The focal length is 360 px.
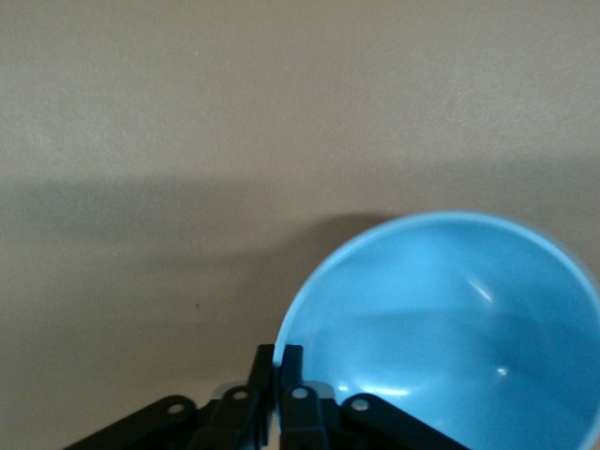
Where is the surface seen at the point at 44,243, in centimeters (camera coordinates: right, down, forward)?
(-13.3, 0.7, 18.5)

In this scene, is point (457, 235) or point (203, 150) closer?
point (457, 235)

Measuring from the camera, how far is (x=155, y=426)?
0.101 metres

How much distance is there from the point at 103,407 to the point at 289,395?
0.476ft

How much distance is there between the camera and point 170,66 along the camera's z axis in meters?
0.169

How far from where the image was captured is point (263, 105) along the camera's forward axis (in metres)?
0.173

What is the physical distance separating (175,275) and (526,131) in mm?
189

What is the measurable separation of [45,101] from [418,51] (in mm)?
179

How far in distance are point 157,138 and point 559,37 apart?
0.639 feet

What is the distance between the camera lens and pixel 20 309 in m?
0.192

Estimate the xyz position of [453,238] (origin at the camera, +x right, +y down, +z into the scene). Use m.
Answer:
(0.066, 0.004, 0.158)

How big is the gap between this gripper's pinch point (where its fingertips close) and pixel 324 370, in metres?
0.023

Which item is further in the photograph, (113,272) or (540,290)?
(113,272)

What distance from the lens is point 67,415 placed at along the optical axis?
20.4cm

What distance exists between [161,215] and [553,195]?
0.197 m

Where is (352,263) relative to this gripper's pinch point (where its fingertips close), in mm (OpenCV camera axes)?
(33, -46, 1)

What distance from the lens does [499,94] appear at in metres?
0.172

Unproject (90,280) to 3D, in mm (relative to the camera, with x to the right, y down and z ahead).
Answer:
(-111, 27, 189)

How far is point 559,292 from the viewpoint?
14.2 cm

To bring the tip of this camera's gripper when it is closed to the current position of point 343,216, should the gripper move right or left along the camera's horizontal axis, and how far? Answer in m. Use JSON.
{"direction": "right", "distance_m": 0.031}

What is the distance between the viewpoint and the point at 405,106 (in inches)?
6.79

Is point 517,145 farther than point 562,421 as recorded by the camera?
Yes

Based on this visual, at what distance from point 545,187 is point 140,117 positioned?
20.2 centimetres

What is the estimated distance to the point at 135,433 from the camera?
0.323ft

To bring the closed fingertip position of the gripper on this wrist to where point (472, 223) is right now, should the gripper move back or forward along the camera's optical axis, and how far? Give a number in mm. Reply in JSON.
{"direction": "back", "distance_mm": 19}
